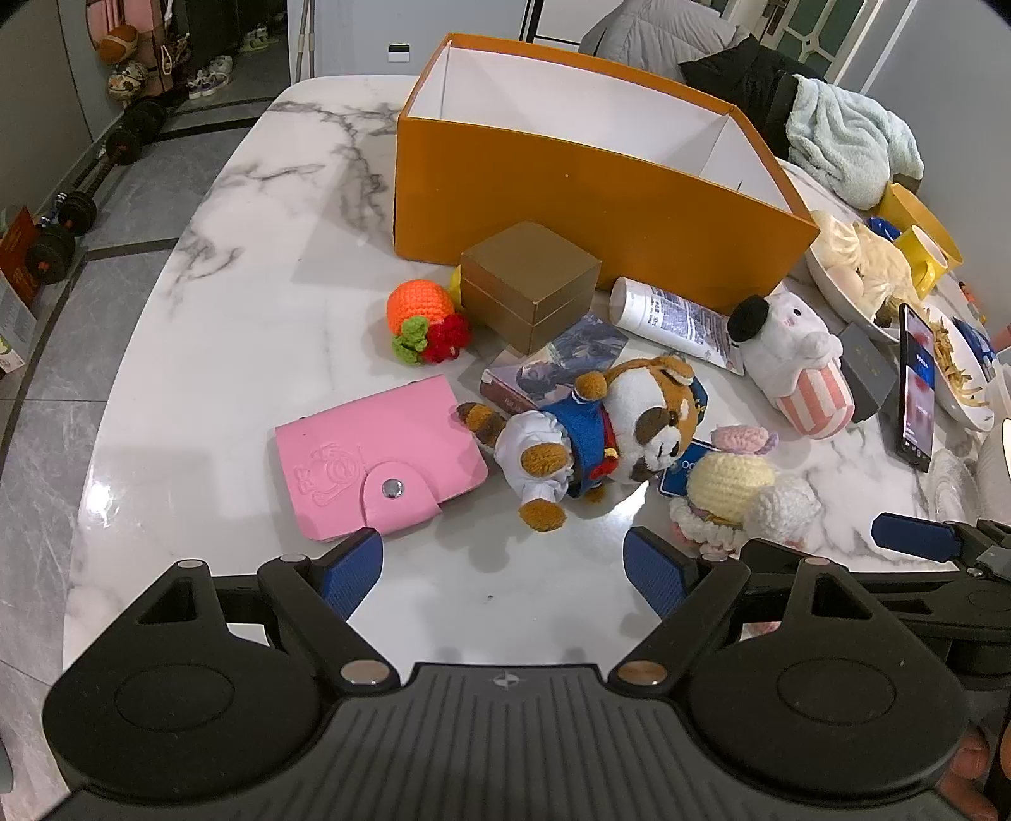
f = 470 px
In image pixel coordinates, with x growing rightward, does the white dog toy seen at <797, 360> have a smaller x value than the pink wallet?
Answer: no
If the pink wallet stays put and the white tube is nudged so they separate, which way is the white tube nudged, left or right, as the camera sees it?
Answer: right
If a laser pointer's dot moved from the raccoon toy seen at <607, 436> to the white dog toy seen at <797, 360> on a screen displaying this picture, would it travel left or right?
Answer: right
If the robot kept only the left half of the image, would the white tube still be visible?
Answer: no
